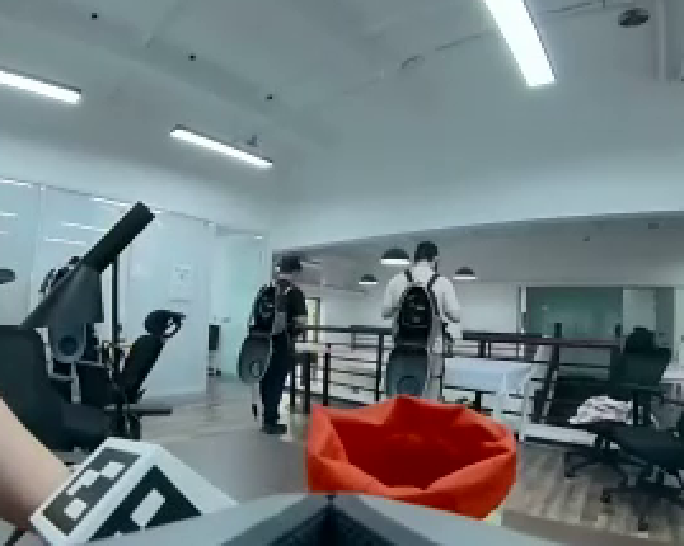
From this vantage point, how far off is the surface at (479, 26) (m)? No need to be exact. Approx. 3.0 m
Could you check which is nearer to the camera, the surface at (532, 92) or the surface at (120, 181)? The surface at (532, 92)
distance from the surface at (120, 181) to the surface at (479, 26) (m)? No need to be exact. Approx. 4.2 m
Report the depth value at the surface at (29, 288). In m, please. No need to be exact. Approx. 3.4 m
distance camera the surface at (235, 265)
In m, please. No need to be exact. Approx. 5.7 m
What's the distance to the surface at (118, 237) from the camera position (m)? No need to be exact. Approx. 0.6 m
